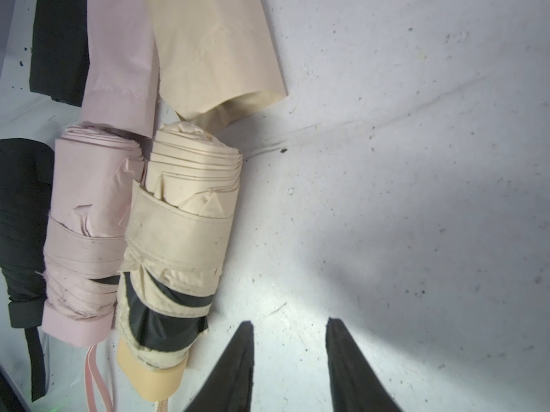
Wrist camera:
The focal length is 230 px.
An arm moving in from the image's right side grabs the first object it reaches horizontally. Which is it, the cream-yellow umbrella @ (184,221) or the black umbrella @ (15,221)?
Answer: The cream-yellow umbrella
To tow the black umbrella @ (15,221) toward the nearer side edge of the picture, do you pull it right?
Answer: No
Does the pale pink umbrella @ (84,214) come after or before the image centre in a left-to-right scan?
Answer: Before
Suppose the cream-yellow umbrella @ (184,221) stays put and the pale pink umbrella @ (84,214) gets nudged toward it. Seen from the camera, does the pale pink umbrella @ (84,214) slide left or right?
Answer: Right
